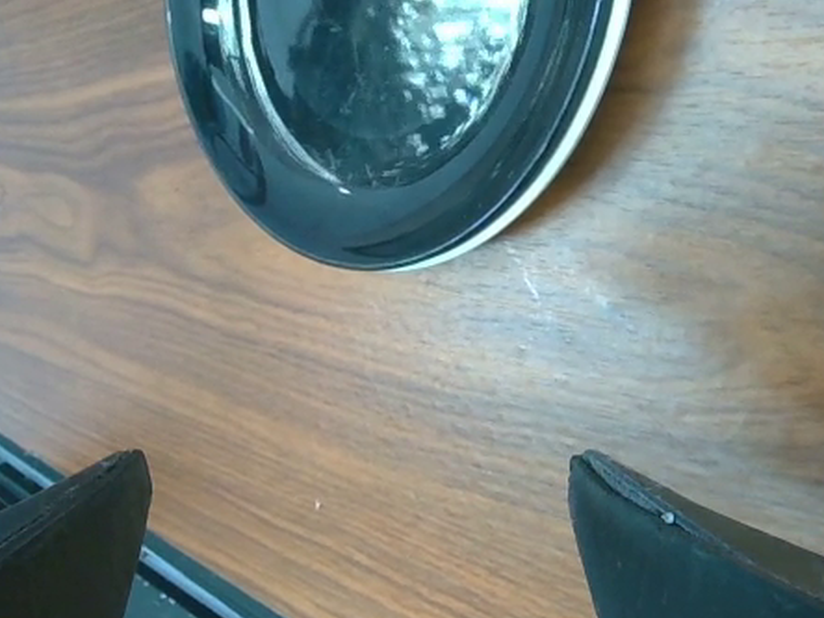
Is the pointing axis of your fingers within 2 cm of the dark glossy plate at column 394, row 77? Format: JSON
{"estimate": false}
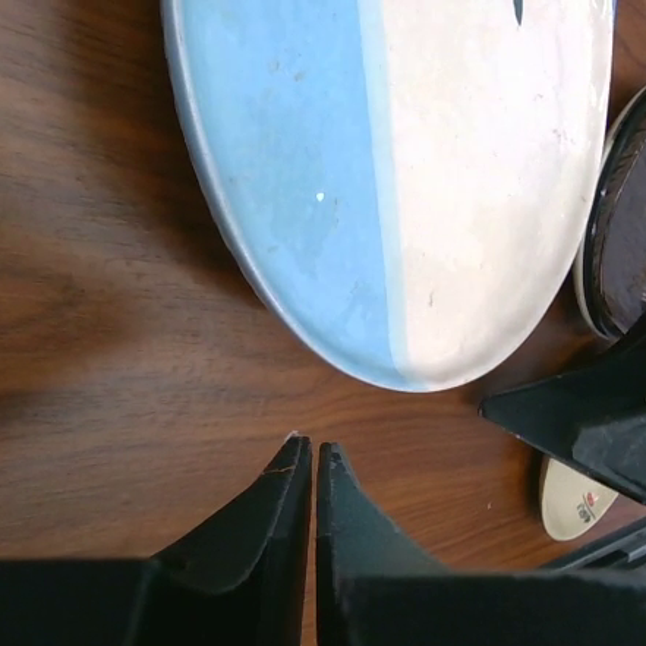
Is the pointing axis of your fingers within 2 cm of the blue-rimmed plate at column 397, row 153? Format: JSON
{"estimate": false}
